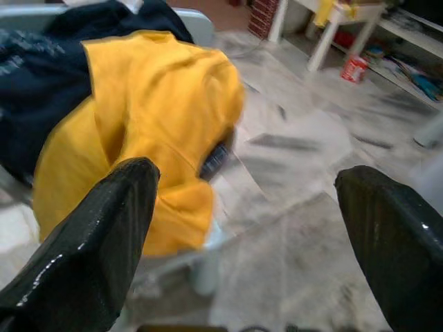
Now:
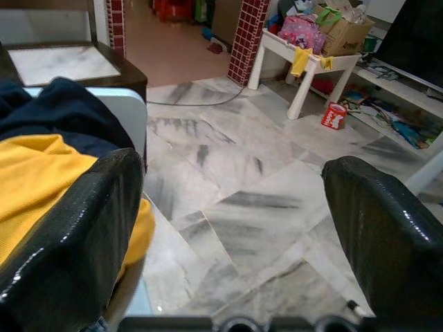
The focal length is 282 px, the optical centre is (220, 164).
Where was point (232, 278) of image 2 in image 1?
[261, 203]
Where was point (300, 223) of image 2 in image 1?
[320, 162]
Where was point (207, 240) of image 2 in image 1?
[238, 173]
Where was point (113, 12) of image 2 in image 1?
out of view
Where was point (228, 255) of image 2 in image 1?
[257, 185]
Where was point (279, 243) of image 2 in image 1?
[302, 178]
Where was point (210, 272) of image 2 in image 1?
[243, 198]
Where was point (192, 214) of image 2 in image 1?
hidden
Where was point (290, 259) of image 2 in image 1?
[312, 190]
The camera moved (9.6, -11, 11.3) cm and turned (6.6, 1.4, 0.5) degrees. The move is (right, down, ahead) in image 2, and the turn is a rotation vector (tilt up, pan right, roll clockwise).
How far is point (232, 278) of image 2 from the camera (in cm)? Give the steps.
In image 1: (261, 203)
Lens distortion: small
Without the rotation = (261, 203) rotated by (-6.6, -1.4, -0.5) degrees = (255, 236)
Disparity in y = 236 - 278 = -42 px
Pixels from centre = 236 - 164 = 72 px
Depth = (focal length · move down - pixels from centre · move ahead) / disparity = (282 · (-11) - 72 · 11.3) / (-42) = (-3102 - 813.6) / (-42) = -3915.6 / (-42) = 93.2 cm
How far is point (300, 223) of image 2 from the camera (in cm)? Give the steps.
In image 1: (320, 162)
Lens distortion: small
Without the rotation = (320, 162) rotated by (-6.6, -1.4, -0.5) degrees = (313, 194)
Disparity in y = 194 - 223 = -29 px
Pixels from centre = 194 - 164 = 30 px
Depth = (focal length · move down - pixels from centre · move ahead) / disparity = (282 · (-11) - 30 · 11.3) / (-29) = (-3102 - 339) / (-29) = -3441 / (-29) = 118.7 cm
